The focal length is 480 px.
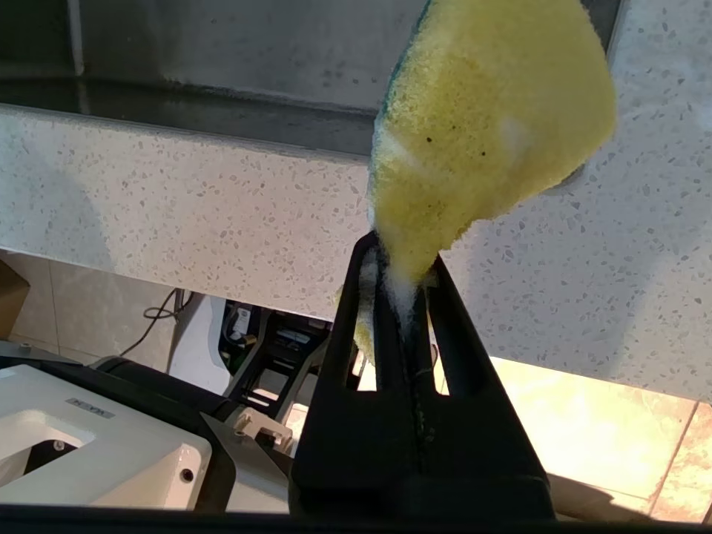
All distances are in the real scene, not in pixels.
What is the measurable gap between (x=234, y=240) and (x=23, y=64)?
0.363 meters

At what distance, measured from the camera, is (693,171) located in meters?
0.229

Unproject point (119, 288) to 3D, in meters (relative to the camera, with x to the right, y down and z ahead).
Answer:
(-0.720, 0.066, 1.431)

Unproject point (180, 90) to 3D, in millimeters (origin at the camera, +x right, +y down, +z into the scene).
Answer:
(-178, -178, 479)

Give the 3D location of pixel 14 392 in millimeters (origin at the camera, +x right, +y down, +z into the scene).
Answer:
(-271, 99, 370)

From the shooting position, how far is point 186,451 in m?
0.379

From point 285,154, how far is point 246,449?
0.257 metres

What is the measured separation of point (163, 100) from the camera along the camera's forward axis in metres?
0.432

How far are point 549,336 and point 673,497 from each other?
1292 mm

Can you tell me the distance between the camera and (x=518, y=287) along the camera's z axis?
0.267 metres

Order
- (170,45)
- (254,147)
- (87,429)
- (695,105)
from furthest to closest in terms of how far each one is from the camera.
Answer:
1. (170,45)
2. (87,429)
3. (254,147)
4. (695,105)

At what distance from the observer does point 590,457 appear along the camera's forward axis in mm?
1235

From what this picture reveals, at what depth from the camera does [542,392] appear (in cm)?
122.1

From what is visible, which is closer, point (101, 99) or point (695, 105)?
point (695, 105)

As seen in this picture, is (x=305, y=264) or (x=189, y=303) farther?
(x=189, y=303)

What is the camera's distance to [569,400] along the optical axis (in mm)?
1211

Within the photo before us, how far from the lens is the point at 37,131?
1.003 feet

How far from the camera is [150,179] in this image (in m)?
0.299

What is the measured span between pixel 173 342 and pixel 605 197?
3.515 feet

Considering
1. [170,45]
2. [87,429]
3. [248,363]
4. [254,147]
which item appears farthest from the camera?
[248,363]

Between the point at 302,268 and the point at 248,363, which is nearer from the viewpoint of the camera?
the point at 302,268

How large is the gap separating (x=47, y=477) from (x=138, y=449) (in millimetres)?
68

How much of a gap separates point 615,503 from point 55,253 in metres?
1.428
